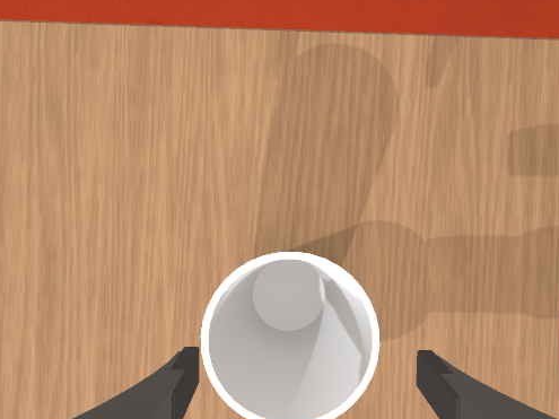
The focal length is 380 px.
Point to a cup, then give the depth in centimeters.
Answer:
[290,340], 21.7 centimeters

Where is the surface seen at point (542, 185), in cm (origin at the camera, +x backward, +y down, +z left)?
(-23.0, -1.5, -16.2)

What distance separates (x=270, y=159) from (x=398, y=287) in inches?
4.40

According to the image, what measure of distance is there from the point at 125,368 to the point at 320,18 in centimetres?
110.5

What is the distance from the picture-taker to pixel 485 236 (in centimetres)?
23.1

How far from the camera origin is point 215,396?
0.770 ft

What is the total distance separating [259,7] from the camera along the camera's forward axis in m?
1.101

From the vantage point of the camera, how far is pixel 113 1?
1.108m

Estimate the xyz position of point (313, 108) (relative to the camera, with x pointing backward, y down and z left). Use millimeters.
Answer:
(-232, -62, -21)

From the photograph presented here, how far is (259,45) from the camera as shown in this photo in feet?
0.764

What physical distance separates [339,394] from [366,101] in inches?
6.50

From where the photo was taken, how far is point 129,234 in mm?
235

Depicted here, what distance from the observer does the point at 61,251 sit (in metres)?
0.236

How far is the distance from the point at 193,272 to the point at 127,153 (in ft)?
0.279

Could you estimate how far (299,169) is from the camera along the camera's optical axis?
0.233 meters
